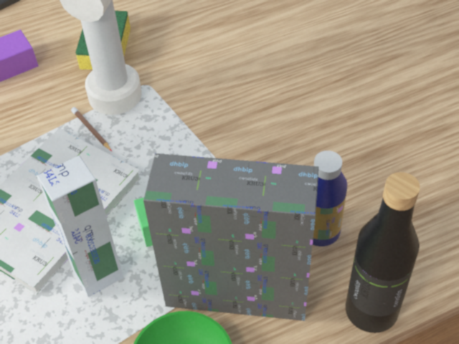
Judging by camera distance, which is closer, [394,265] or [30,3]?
[394,265]

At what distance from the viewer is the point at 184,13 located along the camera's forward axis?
1165mm

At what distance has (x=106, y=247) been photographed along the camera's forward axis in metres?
0.81

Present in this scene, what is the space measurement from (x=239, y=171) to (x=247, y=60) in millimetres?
426

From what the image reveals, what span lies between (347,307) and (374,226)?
15.6 centimetres

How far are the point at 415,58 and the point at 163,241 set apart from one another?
1.764 ft

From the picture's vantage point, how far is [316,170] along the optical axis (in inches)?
27.63

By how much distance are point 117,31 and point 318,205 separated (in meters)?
0.35

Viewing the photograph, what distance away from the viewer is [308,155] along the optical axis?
983 mm

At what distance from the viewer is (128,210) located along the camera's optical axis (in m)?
0.94

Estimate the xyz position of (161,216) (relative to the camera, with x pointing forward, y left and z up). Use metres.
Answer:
(0.705, 0.065, -0.042)

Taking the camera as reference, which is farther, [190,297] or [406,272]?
[190,297]

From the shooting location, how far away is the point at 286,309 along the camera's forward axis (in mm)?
817

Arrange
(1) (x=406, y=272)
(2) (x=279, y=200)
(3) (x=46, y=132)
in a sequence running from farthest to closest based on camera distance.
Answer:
(3) (x=46, y=132) → (1) (x=406, y=272) → (2) (x=279, y=200)

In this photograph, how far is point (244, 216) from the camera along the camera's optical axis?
2.253ft

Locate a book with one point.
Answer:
(31, 214)

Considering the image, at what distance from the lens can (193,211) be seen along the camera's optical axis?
27.22 inches

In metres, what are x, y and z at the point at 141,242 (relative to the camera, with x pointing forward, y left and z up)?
(0.906, 0.107, -0.086)
